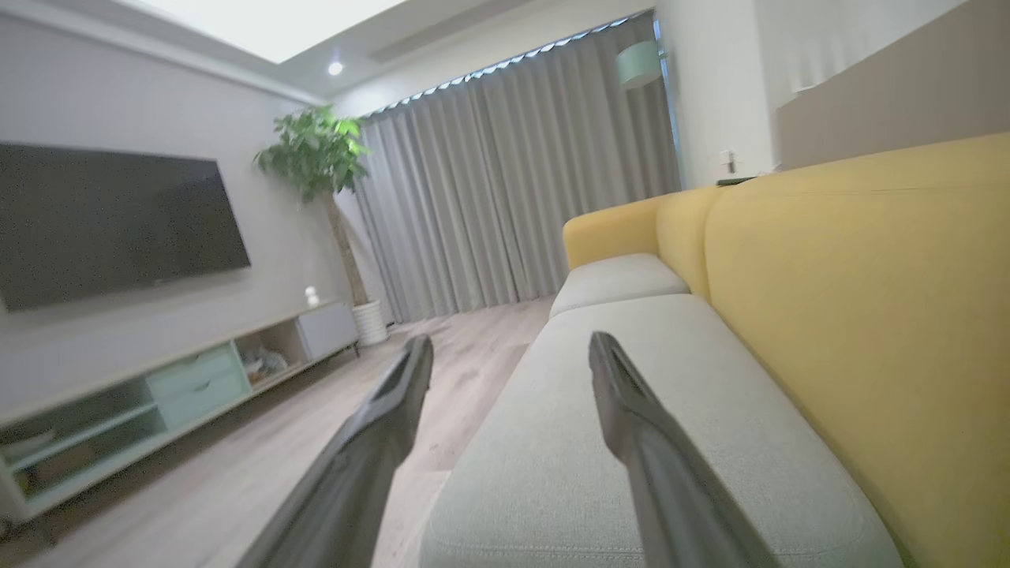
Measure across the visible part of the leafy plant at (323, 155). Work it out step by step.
Real size ≈ 74.9 cm
Edge pixels: (275, 120), (355, 179)
Apparent size = √((355 - 275)² + (179 - 120)²) = 99 px
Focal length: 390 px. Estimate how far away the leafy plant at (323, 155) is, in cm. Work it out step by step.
Distance = focal length × real size / apparent size = 390 × 74.9 / 99 = 295.1 cm
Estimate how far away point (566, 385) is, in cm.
80.5
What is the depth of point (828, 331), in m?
0.55
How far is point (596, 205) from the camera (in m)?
3.34
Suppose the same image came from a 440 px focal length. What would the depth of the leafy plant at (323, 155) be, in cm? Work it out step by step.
Distance = focal length × real size / apparent size = 440 × 74.9 / 99 = 332.9 cm
